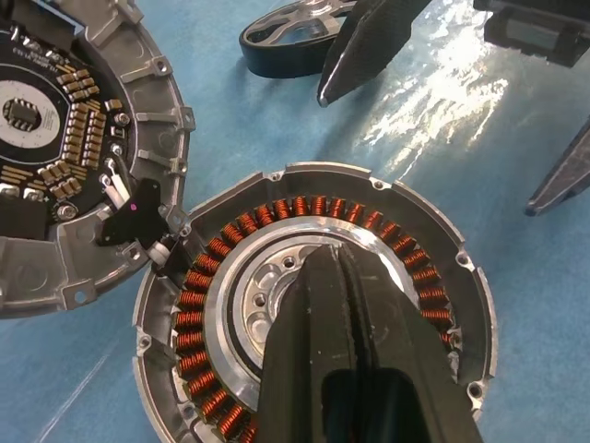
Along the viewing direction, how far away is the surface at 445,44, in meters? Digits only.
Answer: 0.213
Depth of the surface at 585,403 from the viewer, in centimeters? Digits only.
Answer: 11.1
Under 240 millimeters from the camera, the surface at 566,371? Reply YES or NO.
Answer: YES
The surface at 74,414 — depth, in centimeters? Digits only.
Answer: 11.5
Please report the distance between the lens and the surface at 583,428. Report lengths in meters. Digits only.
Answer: 0.107
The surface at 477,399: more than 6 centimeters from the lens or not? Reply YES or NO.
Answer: YES
